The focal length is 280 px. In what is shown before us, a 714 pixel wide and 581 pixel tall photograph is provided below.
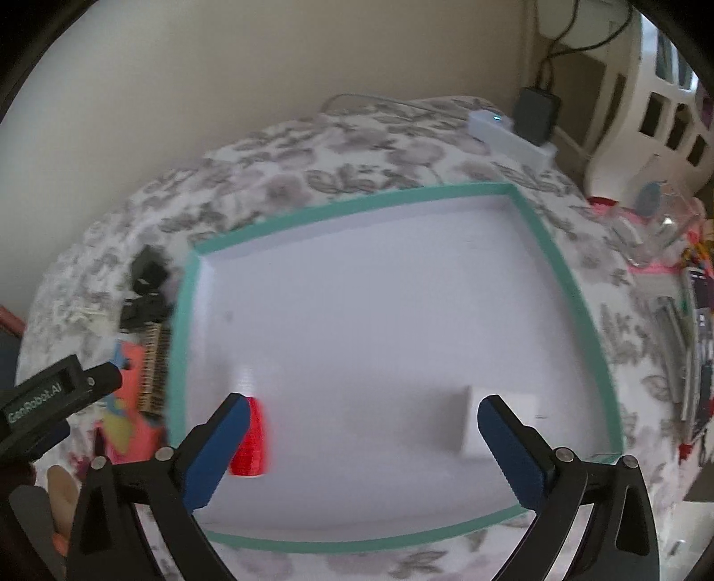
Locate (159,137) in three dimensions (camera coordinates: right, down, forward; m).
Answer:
(-0.379, -0.331, 0.324)

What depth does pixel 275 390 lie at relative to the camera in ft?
0.586

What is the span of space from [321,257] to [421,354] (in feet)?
0.368

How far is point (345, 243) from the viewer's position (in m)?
0.223

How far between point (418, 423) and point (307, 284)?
0.427 feet

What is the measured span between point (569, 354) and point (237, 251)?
0.946 feet

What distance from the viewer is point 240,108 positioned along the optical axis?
33.7 centimetres

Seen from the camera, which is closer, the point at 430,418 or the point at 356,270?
the point at 430,418

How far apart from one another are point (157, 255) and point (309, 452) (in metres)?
0.294

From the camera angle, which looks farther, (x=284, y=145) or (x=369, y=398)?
(x=284, y=145)

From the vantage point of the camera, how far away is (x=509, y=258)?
0.198 meters

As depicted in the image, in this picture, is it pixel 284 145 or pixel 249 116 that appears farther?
pixel 249 116

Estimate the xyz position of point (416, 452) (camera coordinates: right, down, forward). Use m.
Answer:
(0.033, 0.084, 0.151)

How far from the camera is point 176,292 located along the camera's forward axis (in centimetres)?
23.6

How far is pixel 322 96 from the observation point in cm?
35.3

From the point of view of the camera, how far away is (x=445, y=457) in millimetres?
147

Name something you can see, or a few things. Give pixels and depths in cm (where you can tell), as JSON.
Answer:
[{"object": "glass jar", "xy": [656, 223]}, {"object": "white charger plug", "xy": [475, 438]}, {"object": "black adapter", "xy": [537, 116], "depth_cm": 19.4}]

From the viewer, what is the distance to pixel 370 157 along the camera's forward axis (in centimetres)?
27.7
